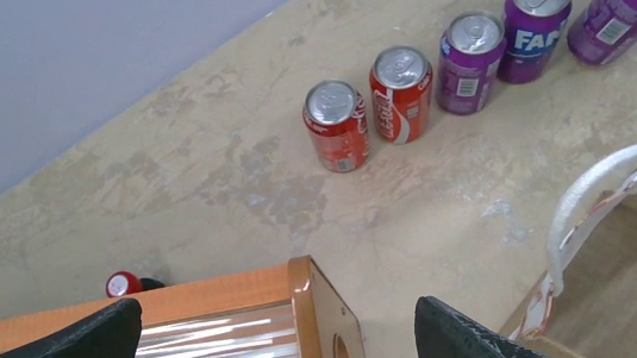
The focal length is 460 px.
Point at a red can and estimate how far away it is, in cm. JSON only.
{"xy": [400, 71], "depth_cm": 46.4}
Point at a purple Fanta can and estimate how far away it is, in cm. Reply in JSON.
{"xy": [623, 12], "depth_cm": 44.2}
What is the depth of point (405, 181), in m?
0.55
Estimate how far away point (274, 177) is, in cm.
58.6
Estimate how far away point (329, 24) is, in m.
0.64
